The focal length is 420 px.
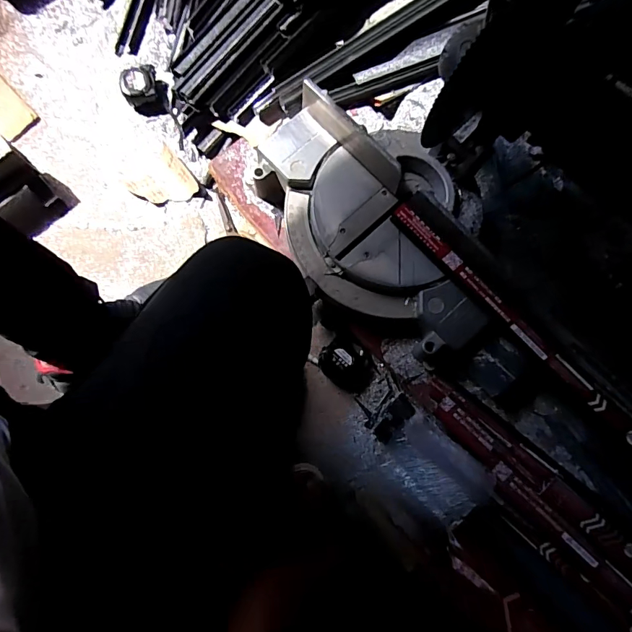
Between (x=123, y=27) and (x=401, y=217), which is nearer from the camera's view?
(x=401, y=217)

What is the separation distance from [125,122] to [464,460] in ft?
2.91

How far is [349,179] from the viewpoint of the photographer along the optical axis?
2.397 ft

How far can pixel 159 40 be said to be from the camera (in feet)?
3.03

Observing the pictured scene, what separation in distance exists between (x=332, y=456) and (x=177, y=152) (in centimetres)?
66.4

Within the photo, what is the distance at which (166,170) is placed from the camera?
0.83 meters

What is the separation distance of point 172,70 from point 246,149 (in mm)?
228

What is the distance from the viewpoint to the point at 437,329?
0.68 m

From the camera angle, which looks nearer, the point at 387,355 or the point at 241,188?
the point at 387,355

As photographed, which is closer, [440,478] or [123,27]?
[440,478]

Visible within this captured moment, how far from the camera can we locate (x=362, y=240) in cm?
70.7

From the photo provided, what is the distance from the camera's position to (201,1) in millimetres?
859

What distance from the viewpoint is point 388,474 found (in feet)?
2.08

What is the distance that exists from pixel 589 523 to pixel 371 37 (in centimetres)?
92.0

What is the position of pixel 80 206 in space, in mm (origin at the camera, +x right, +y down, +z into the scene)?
(-459, -212, 836)

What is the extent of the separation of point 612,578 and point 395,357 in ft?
1.54

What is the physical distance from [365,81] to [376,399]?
0.60 m

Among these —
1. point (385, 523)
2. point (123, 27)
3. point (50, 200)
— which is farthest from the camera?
point (123, 27)

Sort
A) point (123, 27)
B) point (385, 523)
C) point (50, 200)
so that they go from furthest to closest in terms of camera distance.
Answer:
point (123, 27) > point (50, 200) > point (385, 523)

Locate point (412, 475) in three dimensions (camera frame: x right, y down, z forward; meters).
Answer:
(0.144, 0.239, 0.621)

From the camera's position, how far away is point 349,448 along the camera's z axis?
0.74m

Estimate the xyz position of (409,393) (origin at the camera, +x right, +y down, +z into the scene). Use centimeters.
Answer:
(16.4, 13.6, 73.3)

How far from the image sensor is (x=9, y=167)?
2.528 ft
